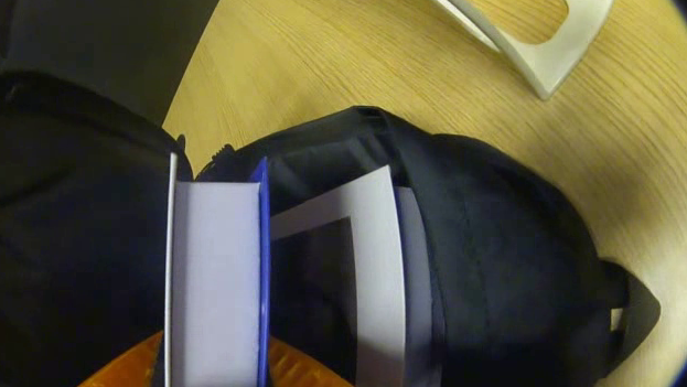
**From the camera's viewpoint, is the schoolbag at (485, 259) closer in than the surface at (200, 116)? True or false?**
true

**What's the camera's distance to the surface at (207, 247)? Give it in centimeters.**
11.8 centimeters

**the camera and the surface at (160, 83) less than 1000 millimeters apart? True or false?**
true

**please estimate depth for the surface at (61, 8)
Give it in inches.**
12.6 inches

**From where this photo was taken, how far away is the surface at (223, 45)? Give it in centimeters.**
44.6 centimeters

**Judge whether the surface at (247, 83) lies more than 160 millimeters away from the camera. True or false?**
true

